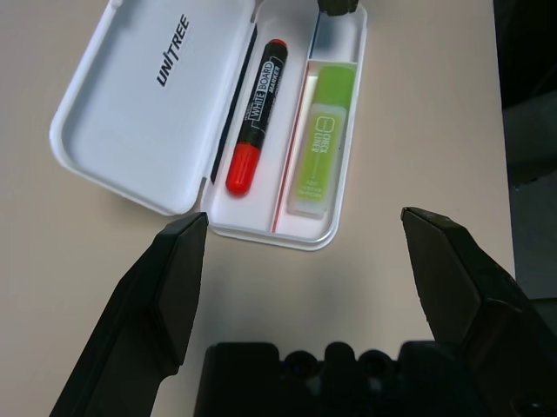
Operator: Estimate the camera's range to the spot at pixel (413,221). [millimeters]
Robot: 114
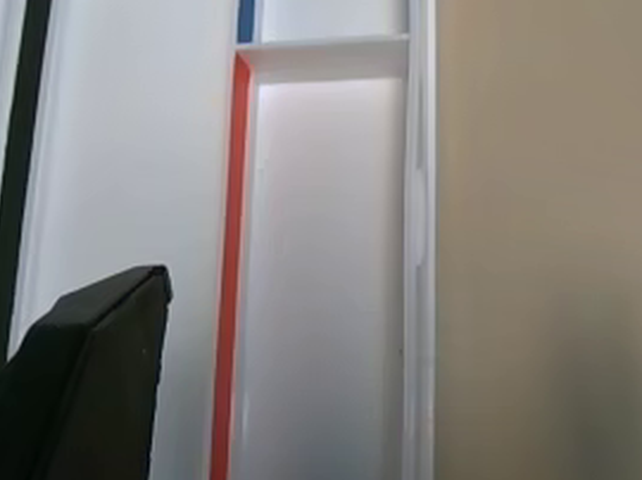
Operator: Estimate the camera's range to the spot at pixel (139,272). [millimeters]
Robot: 121
